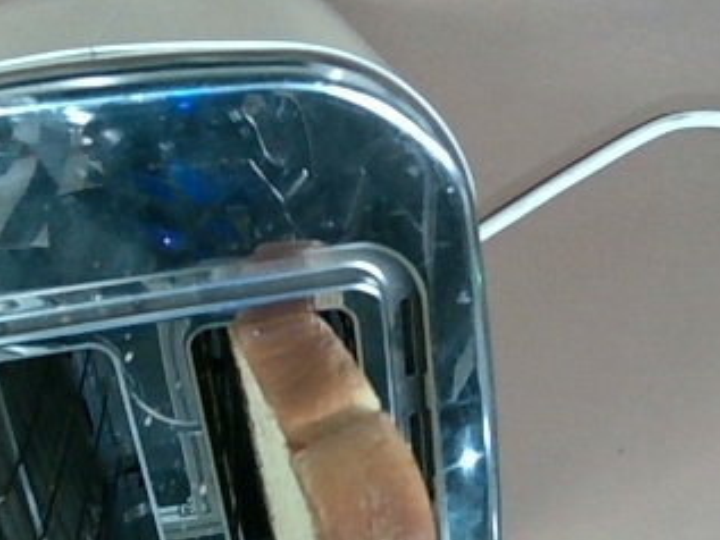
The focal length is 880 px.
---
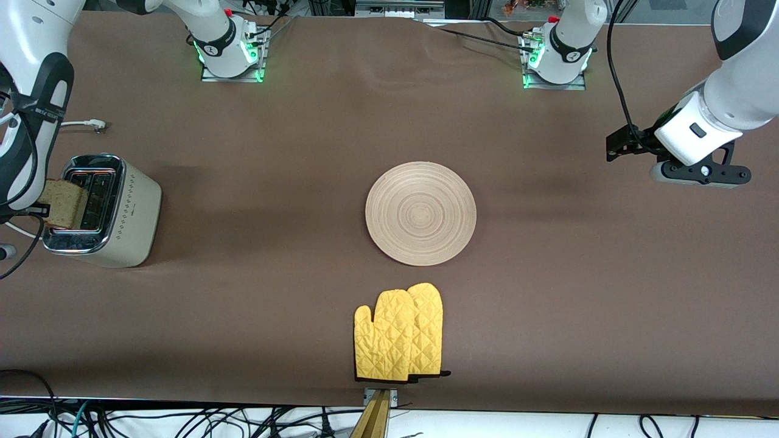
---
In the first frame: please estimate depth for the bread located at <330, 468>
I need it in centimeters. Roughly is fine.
16 centimetres
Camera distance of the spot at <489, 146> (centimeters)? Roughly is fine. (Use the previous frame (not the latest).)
38 centimetres
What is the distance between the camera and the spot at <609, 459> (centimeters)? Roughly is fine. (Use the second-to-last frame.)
46 centimetres
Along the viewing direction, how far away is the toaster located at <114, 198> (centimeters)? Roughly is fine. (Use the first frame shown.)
18 centimetres
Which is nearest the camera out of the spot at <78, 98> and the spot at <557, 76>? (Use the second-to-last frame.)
the spot at <78, 98>
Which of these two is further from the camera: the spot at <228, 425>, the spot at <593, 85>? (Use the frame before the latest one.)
the spot at <593, 85>
